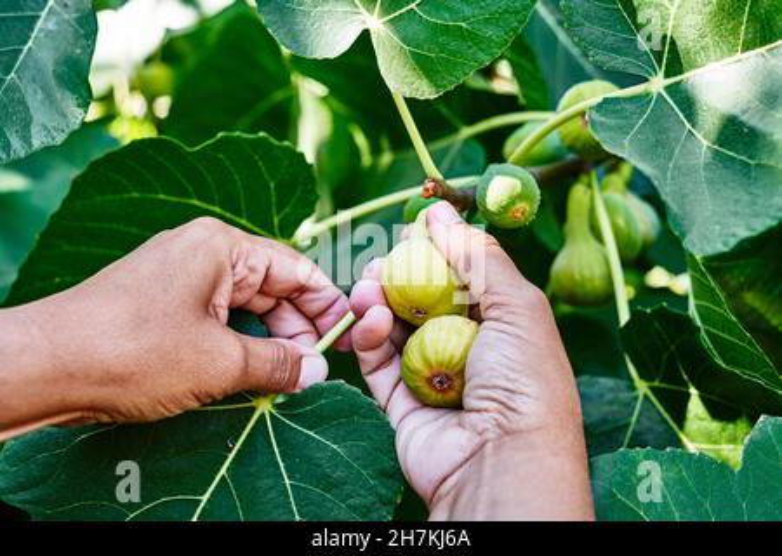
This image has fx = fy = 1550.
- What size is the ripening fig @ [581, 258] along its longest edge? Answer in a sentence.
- In real life, the ripening fig @ [581, 258] is about 71 mm long.
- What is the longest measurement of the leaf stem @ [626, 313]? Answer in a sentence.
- In the real world, the longest dimension of the leaf stem @ [626, 313] is about 162 mm.
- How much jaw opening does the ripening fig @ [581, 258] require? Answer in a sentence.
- Measured across, the ripening fig @ [581, 258] comes to 31 mm.
